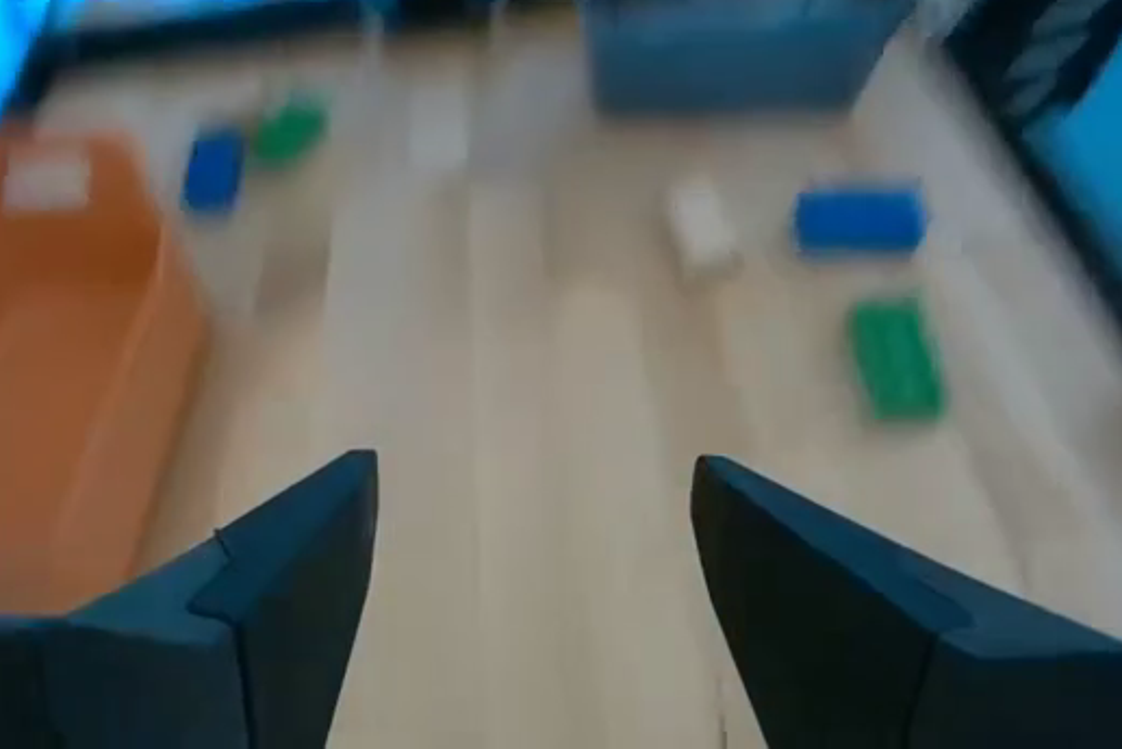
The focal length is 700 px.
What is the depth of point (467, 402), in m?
0.388
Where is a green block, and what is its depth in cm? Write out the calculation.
Pixel: (888, 333)
Edges: (881, 301), (910, 419)
Size in the image = √((910 − 881)² + (419 − 301)²) = 122 px
Actual size ≈ 6.3 cm
Depth = focal length × actual size / size in the image = 700 × 6.3 / 122 = 36.1 cm
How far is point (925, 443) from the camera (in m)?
0.338
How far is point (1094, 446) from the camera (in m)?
0.325
